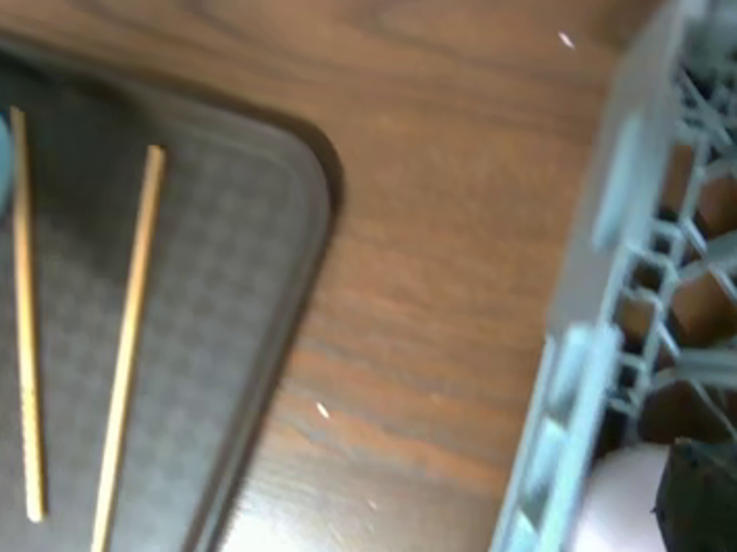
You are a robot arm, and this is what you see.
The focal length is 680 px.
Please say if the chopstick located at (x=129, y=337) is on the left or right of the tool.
left
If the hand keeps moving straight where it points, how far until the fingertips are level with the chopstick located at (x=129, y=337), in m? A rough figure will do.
0.25
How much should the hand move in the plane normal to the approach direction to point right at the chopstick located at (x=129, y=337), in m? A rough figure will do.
0.11 left; 0.13 down
